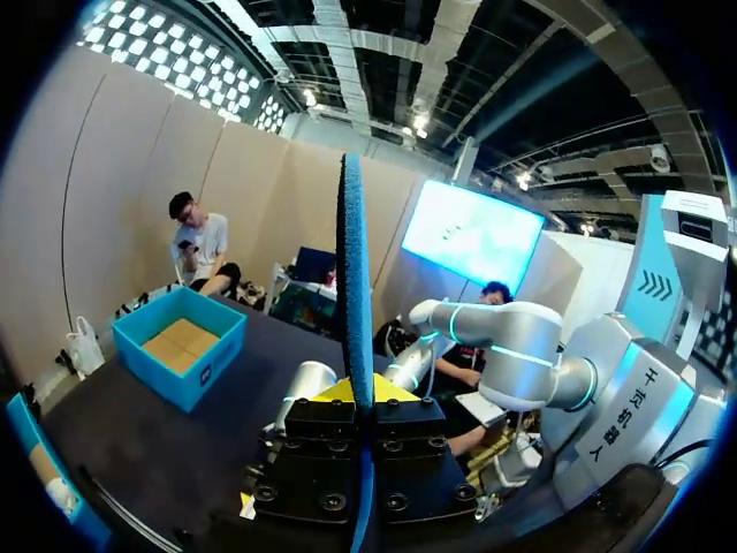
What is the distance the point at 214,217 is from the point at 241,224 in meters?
0.88

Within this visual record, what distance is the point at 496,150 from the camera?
4.97 metres

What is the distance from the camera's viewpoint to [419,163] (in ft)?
18.82

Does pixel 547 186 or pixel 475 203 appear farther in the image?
pixel 547 186

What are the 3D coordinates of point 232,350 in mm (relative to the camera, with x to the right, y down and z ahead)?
(-438, 224, 684)

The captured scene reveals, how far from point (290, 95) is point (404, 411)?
7.46 meters

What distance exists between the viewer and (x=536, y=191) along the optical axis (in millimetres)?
5315

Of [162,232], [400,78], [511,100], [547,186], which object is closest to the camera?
[162,232]

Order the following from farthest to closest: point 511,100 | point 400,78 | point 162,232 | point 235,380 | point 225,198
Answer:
1. point 400,78
2. point 511,100
3. point 225,198
4. point 162,232
5. point 235,380

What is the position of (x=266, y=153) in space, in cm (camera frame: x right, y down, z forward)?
(-110.3, -141.1, 225.6)

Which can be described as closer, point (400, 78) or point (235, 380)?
point (235, 380)

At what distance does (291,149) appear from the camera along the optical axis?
239.5 cm

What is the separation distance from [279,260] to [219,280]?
130.4 cm

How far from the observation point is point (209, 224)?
61.46 inches

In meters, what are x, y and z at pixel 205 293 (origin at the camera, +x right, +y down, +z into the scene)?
(-1.036, 0.073, 1.321)

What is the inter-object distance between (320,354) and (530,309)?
2.703ft

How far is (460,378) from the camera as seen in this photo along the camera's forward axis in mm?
1301

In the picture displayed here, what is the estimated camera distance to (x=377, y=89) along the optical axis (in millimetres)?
4492

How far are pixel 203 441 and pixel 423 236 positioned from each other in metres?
1.98

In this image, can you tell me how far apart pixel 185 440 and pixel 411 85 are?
6001mm

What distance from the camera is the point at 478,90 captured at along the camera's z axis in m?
3.25

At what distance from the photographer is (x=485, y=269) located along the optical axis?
5.301 ft

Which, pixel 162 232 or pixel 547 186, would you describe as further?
pixel 547 186
